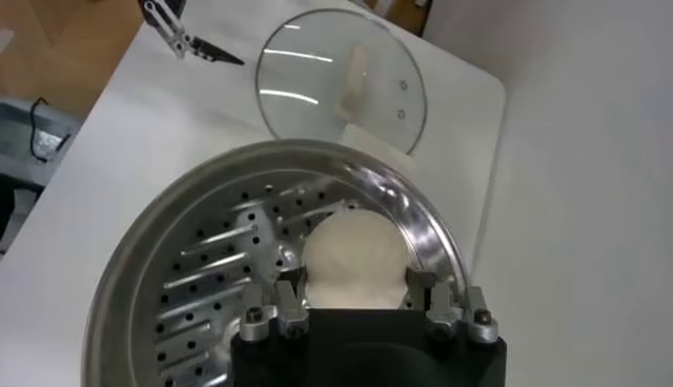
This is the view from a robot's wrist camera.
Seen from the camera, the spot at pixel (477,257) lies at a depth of 55.7 centimeters.
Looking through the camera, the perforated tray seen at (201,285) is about 31.0 centimeters away.
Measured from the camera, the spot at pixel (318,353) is 13.5 centimeters away.
